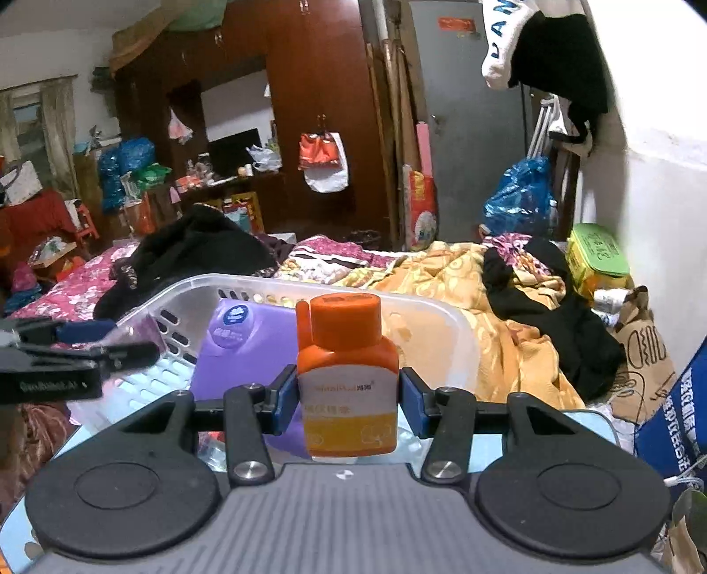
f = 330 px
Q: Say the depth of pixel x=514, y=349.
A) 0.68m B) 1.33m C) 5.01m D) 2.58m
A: A)
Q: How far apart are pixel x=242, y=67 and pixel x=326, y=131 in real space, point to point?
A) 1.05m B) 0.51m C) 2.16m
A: A)
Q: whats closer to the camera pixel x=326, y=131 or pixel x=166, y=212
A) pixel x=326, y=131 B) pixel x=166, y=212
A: A)
